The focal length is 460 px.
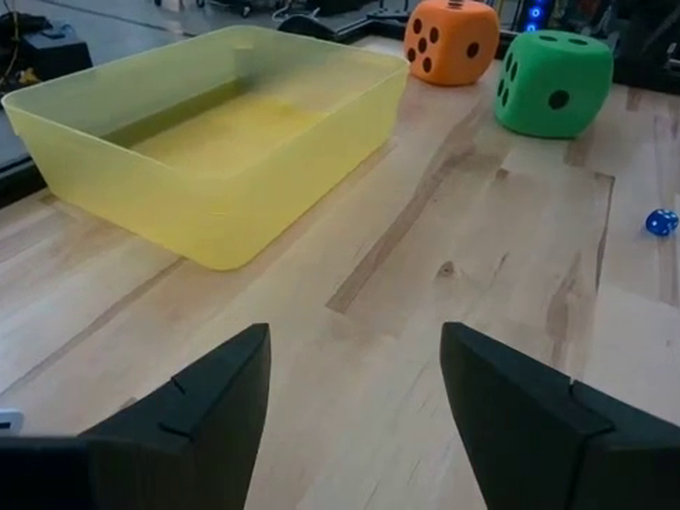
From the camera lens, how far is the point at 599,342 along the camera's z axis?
247 mm

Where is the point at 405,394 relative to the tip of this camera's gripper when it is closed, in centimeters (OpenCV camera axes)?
(2.5, 4.4, 10.2)

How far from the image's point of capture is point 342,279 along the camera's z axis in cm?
26.9

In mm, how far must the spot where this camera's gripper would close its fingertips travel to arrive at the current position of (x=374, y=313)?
141

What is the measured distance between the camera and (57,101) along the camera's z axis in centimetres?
30.8

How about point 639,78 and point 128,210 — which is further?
point 639,78

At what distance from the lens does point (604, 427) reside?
0.061 meters

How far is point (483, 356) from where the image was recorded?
8.7 cm

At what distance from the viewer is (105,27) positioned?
367.7 cm

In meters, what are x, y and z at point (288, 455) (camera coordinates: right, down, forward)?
(-0.021, 0.081, 0.184)

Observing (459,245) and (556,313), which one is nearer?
(556,313)

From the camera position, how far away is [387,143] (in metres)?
0.416

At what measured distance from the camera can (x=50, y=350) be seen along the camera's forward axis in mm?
214

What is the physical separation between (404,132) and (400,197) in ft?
0.391

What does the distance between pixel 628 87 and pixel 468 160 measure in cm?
33.6

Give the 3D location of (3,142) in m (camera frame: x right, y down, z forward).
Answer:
(-1.602, -0.537, 2.093)

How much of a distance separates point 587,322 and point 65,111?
1.195ft

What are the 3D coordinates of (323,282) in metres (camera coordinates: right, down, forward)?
(-0.010, 0.016, 0.266)

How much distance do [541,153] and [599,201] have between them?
8.0 centimetres

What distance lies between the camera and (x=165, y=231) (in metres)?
0.266

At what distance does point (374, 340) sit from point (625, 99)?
1.631 ft

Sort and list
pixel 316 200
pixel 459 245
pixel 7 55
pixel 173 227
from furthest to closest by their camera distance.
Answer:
pixel 7 55, pixel 316 200, pixel 459 245, pixel 173 227

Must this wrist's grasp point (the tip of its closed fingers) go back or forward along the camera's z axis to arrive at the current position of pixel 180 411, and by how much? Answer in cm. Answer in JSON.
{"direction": "back", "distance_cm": 4.7}

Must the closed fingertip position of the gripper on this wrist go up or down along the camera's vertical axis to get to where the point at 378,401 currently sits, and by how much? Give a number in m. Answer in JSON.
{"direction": "down", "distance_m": 0.046}

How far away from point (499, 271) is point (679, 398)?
0.351 ft

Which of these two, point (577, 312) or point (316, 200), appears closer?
point (577, 312)

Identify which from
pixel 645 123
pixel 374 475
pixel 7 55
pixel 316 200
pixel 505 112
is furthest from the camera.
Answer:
pixel 7 55
